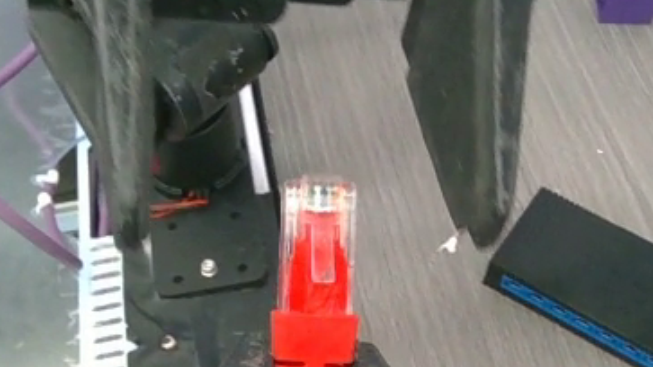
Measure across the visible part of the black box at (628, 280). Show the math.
Physical size ≈ 7.0 cm
Edge pixels: (593, 343), (650, 242)
Apparent size = √((650 - 593)² + (343 - 242)²) = 116 px
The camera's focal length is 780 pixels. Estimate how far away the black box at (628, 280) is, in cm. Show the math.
Distance = focal length × physical size / apparent size = 780 × 7.0 / 116 = 47.1 cm
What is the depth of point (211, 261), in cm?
47.8
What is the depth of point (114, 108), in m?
0.128
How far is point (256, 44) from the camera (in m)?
0.418
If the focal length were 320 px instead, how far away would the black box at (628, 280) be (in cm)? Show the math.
Distance = focal length × physical size / apparent size = 320 × 7.0 / 116 = 19.3 cm
